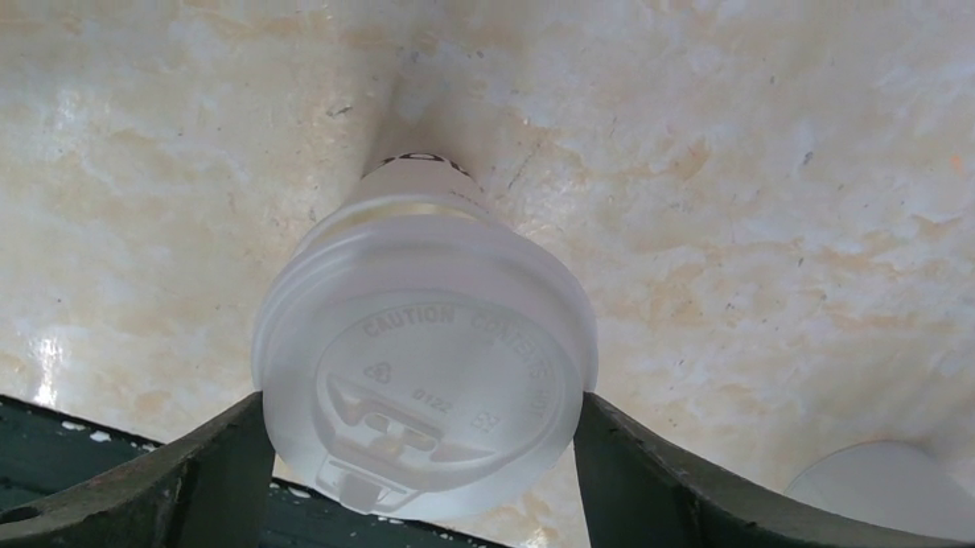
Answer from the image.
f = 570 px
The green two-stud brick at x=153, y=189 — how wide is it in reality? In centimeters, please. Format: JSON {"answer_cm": null}
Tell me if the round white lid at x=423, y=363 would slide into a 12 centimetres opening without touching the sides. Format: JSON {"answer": true}
